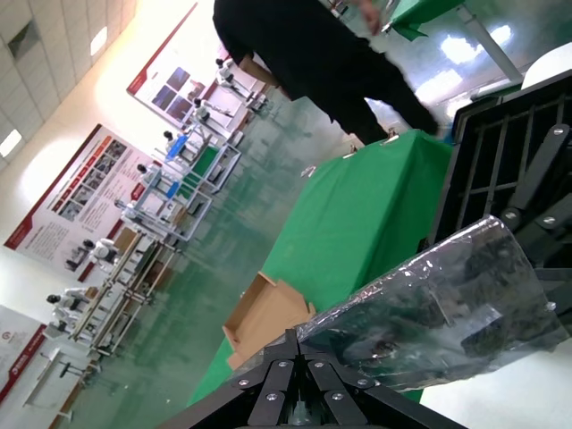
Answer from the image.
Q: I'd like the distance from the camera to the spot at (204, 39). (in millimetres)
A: 8672 millimetres
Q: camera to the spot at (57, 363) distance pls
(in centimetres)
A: 678.6 centimetres
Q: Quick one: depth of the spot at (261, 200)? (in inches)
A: 210.3 inches
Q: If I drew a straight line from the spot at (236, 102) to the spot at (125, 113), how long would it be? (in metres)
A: 2.602 metres
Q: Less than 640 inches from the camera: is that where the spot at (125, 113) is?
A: yes
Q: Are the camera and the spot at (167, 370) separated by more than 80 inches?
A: yes
